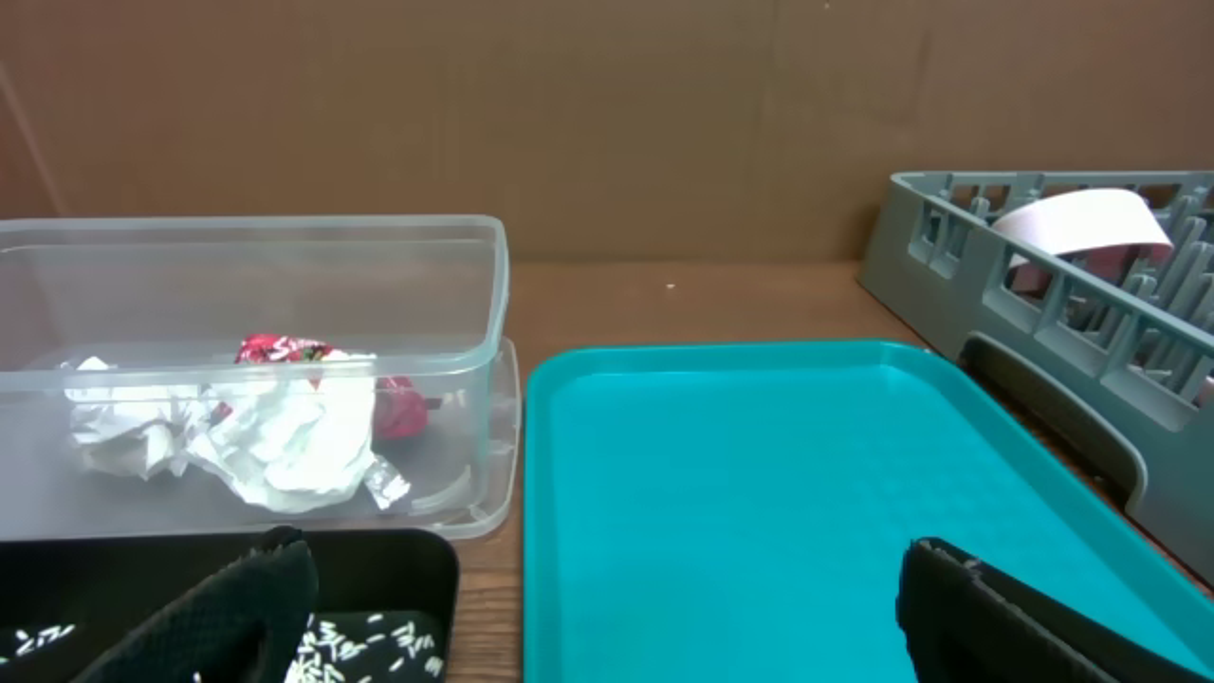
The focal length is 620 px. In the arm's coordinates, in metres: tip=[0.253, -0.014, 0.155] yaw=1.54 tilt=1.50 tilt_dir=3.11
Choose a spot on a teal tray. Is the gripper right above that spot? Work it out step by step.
Teal tray: at (761, 496)
Going straight down, the gripper lands: below the picture
Error right in the picture ~ 0.092 m
Error up in the picture ~ 0.189 m
Picture right, in the arm's axes = (cos(yaw), sin(yaw)) = (cos(1.54), sin(1.54)) = (0.031, 1.000)
Picture up, in the arm's axes = (-sin(yaw), cos(yaw)) = (-1.000, 0.031)
Move = error right * picture right + error up * picture up = 0.092 * (0.031, 1.000) + 0.189 * (-1.000, 0.031) = (-0.186, 0.098) m
Target = tip + move = (0.253, -0.014) + (-0.186, 0.098) = (0.067, 0.084) m
Distance to move = sqrt((-0.186)**2 + 0.098**2) = 0.210 m
Lined up (within 0.02 m)? 0.210 >= 0.02, so no
